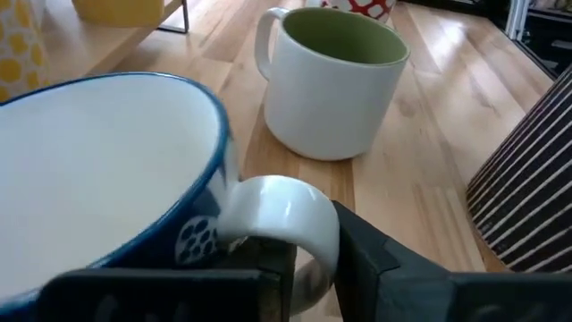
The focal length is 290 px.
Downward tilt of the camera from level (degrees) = 46
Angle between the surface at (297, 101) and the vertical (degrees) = 0
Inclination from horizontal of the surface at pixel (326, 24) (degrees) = 76
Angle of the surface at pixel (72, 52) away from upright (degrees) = 89
